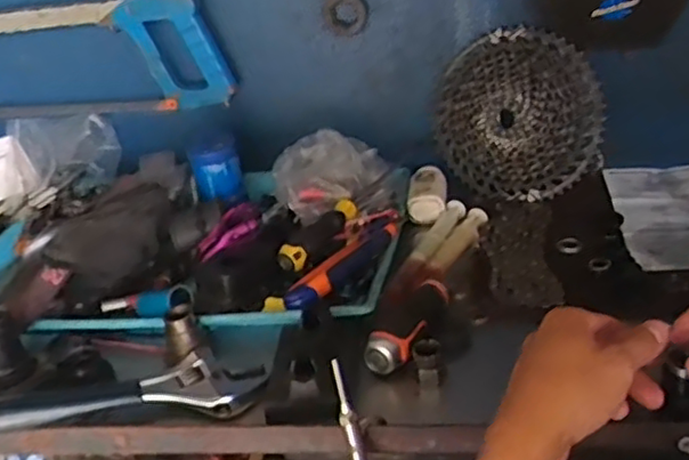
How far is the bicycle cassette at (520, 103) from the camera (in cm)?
76.4
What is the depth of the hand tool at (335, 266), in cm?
65.7
